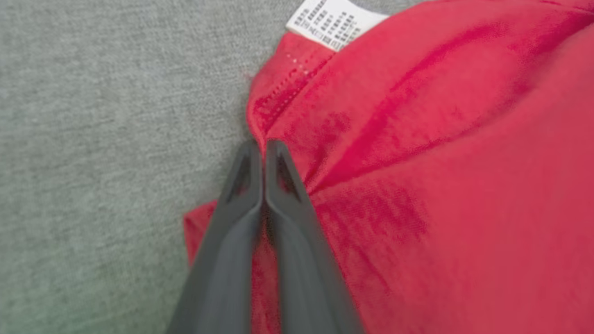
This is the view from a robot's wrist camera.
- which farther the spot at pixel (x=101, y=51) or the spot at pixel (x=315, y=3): the spot at pixel (x=315, y=3)
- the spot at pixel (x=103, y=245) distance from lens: 0.085 metres
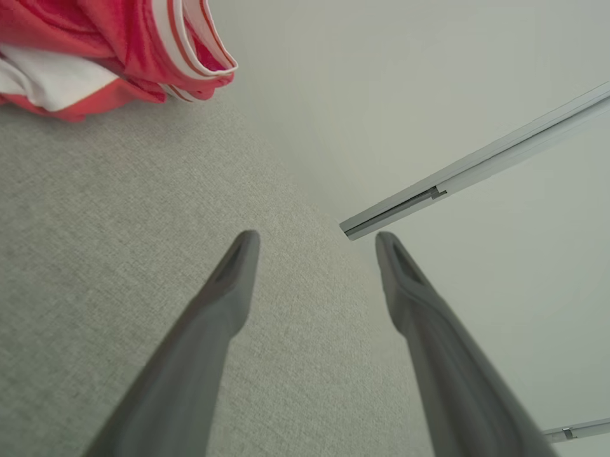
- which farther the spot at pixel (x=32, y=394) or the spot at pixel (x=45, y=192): the spot at pixel (x=45, y=192)
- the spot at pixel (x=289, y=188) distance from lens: 0.380 metres
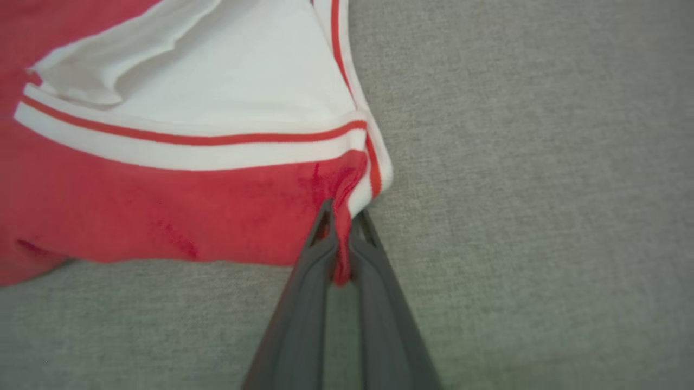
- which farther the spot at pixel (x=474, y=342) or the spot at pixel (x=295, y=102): the spot at pixel (x=295, y=102)
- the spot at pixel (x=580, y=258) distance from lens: 0.093 metres
